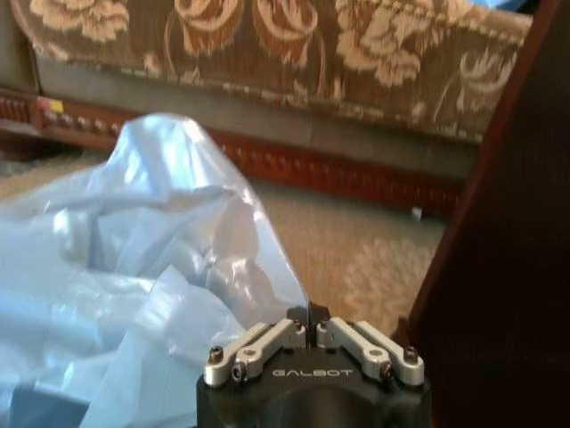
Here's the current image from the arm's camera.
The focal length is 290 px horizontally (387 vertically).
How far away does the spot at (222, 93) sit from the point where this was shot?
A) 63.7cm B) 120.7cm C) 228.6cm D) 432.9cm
A
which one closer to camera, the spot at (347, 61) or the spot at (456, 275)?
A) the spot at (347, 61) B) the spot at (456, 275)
B
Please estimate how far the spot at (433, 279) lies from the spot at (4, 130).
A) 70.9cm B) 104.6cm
B
